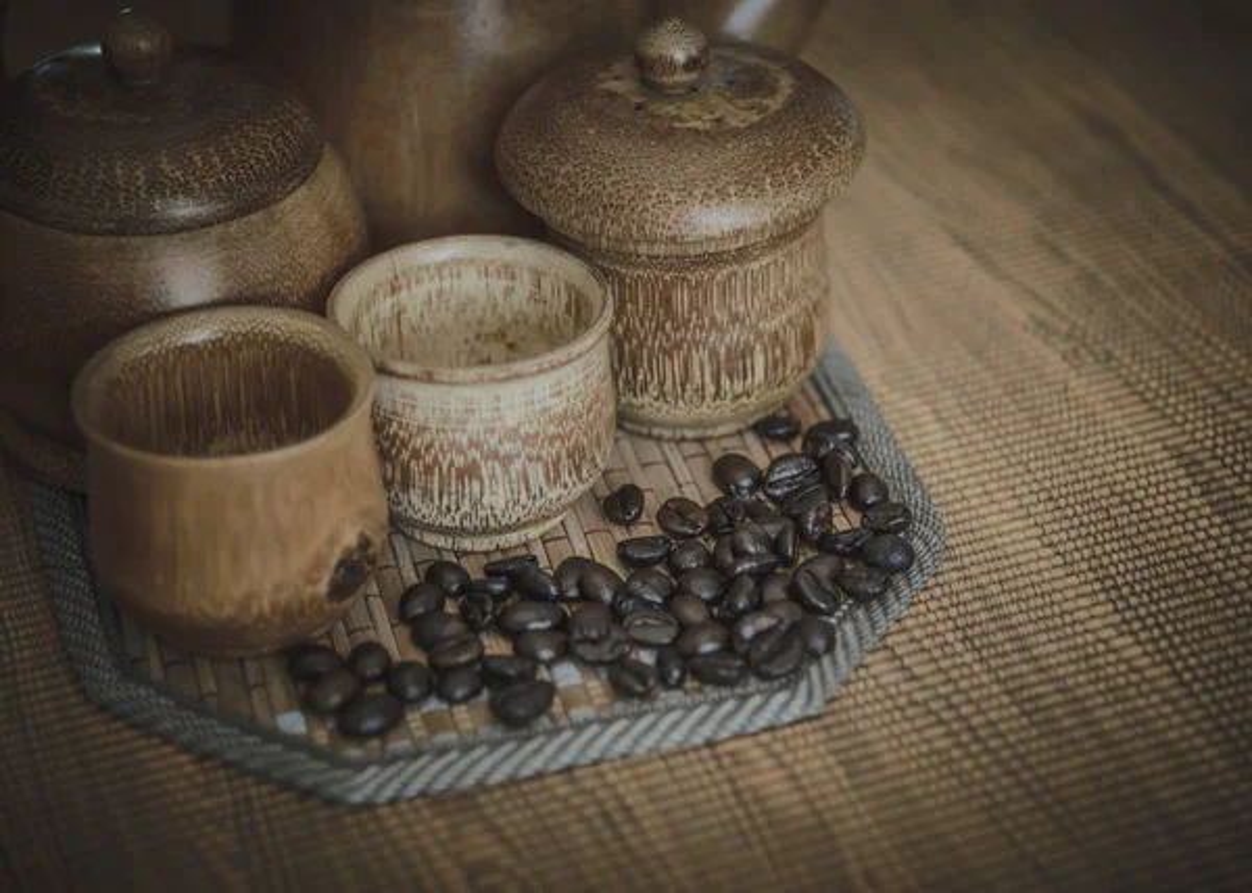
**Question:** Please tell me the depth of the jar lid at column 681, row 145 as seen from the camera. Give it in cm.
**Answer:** 48.4

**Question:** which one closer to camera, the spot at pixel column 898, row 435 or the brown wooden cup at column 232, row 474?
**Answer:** brown wooden cup at column 232, row 474

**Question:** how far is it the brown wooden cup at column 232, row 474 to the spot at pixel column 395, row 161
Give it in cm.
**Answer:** 13.5

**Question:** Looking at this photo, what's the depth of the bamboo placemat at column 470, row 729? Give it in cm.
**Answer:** 44.6

